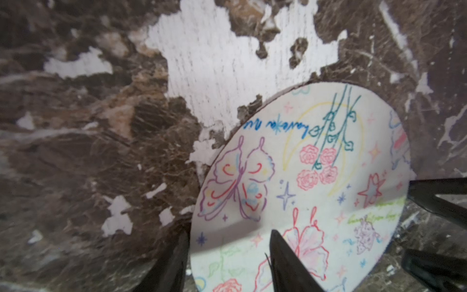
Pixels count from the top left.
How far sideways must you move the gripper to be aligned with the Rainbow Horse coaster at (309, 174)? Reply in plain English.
The lateral shift required before the jaws line up with the Rainbow Horse coaster is 5 cm right.
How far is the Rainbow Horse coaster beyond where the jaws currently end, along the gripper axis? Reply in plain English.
The Rainbow Horse coaster lies ahead of the gripper tips, along the gripper axis, by 2 cm.
